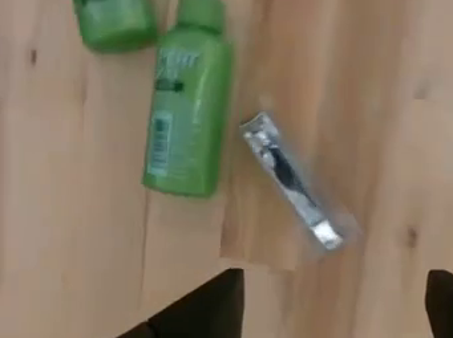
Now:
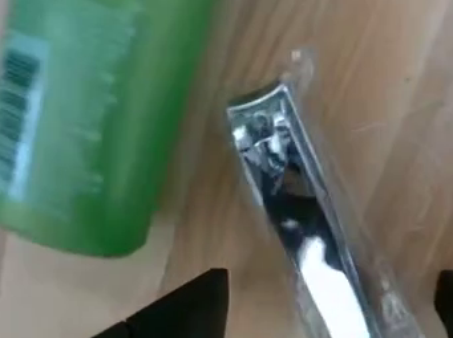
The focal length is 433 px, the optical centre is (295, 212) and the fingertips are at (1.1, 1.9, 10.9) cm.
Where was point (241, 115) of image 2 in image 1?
[246, 128]
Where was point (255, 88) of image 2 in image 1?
[250, 115]
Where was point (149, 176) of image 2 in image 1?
[213, 158]
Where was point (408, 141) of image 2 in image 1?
[323, 124]
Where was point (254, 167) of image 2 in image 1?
[255, 146]
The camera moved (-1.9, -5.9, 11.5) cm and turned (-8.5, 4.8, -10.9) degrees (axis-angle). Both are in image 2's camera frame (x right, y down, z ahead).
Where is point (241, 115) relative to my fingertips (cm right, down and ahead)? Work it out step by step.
In image 1: (246, 128)
Lens distortion: small
Without the rotation = (246, 128) rotated by (8.5, -4.8, 10.9) degrees = (230, 46)
Shift in y = 46 - 115 = -69 px
Pixels from centre = 46 - 212 = -166 px
Depth = (focal length * move down - pixels from centre * move ahead) / shift = (433 * (-5.9) - (-166) * 11.5) / (-69) = (-2554.7 - (-1909)) / (-69) = -645.7 / (-69) = 9.4 cm
Right of the camera = (x - centre x) * depth / focal length = (241 - 295) * 9.4 / 433 = -1.2 cm
Down from the camera = (y - centre y) * depth / focal length = (115 - 212) * 9.4 / 433 = -2.1 cm
From the fingertips = (right, down, depth) - fingertips = (-1.2, -2.1, 9.4) - (1.1, 1.9, 10.9) = (-2.3, -4.0, -1.5) cm
Between the fingers? no
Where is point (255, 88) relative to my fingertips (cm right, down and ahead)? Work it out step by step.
In image 1: (250, 115)
Lens distortion: small
Without the rotation = (250, 115) rotated by (8.5, -4.8, 10.9) degrees = (237, 33)
Shift in y = 33 - 88 = -55 px
Pixels from centre = 33 - 212 = -179 px
Depth = (focal length * move down - pixels from centre * move ahead) / shift = (433 * (-5.9) - (-179) * 11.5) / (-55) = (-2554.7 - (-2058.5)) / (-55) = -496.2 / (-55) = 9.0 cm
Right of the camera = (x - centre x) * depth / focal length = (255 - 295) * 9.0 / 433 = -0.8 cm
Down from the camera = (y - centre y) * depth / focal length = (88 - 212) * 9.0 / 433 = -2.6 cm
From the fingertips = (right, down, depth) - fingertips = (-0.8, -2.6, 9.0) - (1.1, 1.9, 10.9) = (-1.9, -4.5, -1.9) cm
Between the fingers? no
